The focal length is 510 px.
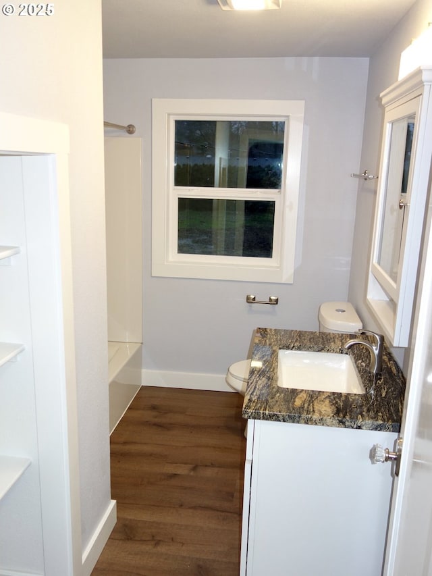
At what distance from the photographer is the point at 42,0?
152 centimetres

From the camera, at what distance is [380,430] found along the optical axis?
1.64 metres

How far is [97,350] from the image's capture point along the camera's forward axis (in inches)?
84.3

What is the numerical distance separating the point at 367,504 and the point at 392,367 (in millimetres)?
600

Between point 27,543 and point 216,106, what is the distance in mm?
2732

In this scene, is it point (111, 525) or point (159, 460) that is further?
point (159, 460)

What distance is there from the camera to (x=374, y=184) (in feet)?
9.52

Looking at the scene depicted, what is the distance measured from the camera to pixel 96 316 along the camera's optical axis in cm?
211

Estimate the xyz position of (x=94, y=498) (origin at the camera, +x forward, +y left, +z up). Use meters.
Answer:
(2.21, 0.52, -0.90)

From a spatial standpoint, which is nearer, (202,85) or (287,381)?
(287,381)

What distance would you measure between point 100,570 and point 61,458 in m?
0.67

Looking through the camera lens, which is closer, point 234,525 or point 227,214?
point 234,525

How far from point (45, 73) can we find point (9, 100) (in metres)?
0.23

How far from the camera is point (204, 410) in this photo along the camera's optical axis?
3.59m

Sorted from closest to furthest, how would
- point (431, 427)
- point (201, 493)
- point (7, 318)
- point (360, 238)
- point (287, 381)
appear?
point (431, 427) → point (7, 318) → point (287, 381) → point (201, 493) → point (360, 238)

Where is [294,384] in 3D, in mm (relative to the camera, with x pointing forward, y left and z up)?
(2193, -336, -413)

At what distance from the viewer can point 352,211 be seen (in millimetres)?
3465

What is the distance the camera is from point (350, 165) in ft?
11.2

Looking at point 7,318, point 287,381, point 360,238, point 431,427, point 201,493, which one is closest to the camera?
point 431,427

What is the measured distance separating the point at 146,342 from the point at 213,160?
1437 mm

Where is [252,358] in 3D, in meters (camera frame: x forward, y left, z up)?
(2.14, -0.15, -0.29)

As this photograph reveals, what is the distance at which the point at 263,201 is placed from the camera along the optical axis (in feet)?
11.9

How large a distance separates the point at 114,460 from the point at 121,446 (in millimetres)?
150
